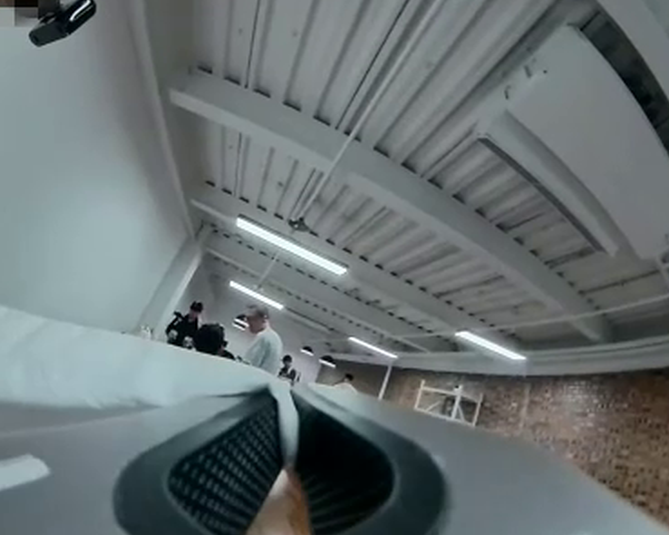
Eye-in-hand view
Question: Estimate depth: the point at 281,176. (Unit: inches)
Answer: 104.8 in

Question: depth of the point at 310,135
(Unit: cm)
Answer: 181.2 cm

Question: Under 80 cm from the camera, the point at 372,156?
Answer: nope

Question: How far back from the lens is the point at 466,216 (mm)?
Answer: 2164 mm

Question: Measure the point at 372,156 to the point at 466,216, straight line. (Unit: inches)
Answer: 36.2 in

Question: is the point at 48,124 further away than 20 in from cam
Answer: yep

